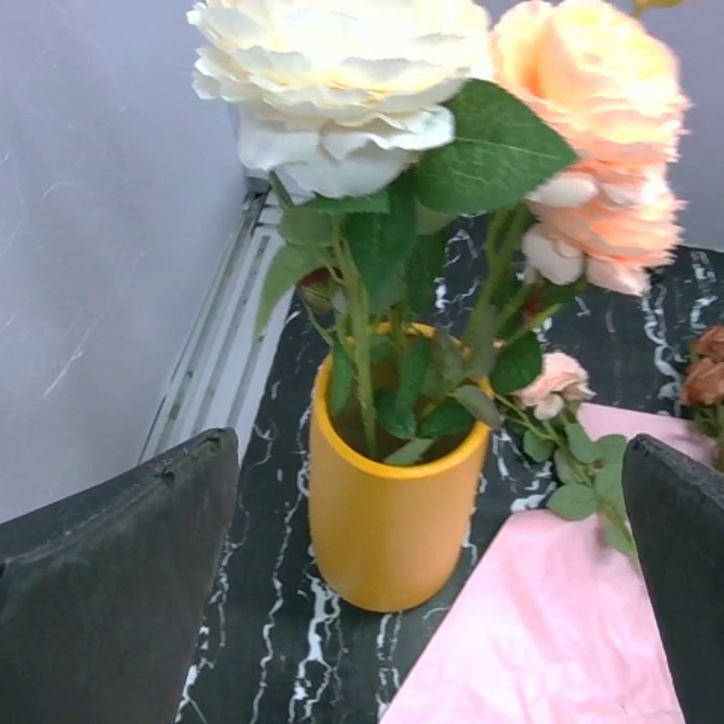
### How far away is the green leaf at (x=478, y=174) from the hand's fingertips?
7.3 centimeters

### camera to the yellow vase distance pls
33.4 centimeters

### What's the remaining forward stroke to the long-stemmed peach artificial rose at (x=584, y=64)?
11.3 centimeters

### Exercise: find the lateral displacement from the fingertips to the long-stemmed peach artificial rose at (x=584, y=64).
right 4.6 centimeters

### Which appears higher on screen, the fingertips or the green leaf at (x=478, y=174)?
the green leaf at (x=478, y=174)

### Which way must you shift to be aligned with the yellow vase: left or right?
left

